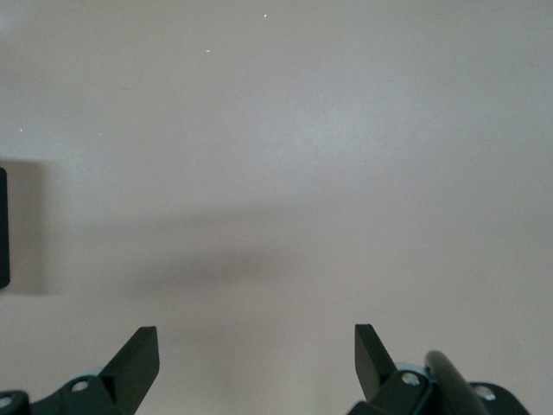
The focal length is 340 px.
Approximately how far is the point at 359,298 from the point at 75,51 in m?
0.674

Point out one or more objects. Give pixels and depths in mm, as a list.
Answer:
- box (3,229): 599 mm

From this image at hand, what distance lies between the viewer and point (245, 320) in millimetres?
634

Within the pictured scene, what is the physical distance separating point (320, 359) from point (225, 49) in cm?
59.4

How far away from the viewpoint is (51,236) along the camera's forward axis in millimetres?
617

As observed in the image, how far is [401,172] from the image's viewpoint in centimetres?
59.8

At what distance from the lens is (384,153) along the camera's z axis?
0.594 metres

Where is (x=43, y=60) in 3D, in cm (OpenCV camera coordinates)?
(-41.1, -25.9, 57.9)

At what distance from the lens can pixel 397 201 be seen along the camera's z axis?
60.5 centimetres

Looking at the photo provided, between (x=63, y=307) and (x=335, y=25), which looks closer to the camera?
(x=335, y=25)

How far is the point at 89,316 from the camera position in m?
0.636

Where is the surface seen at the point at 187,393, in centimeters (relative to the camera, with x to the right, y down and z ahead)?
(-18.0, 36.4, 65.3)

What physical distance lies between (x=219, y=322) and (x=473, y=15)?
706 mm

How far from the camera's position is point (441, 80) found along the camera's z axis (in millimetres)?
578

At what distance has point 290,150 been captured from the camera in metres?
0.595

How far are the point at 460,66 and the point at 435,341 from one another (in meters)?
0.506

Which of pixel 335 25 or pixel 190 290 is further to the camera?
pixel 190 290

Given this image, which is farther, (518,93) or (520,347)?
(520,347)
